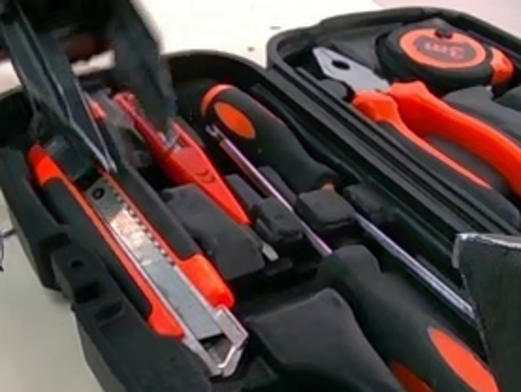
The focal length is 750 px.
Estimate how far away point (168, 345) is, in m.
0.230
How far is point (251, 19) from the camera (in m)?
0.481
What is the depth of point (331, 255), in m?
0.267
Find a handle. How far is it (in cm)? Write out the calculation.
Pixel: (268, 140)
Opposite edges: (250, 159), (283, 122)
Size in pixels = sqrt((283 - 250)^2 + (159 - 122)^2) = 50 px
Actual size ≈ 2.3 cm
Distance from the camera = focal length * actual size / size in pixels = 750 * 2.3 / 50 = 34.5 cm
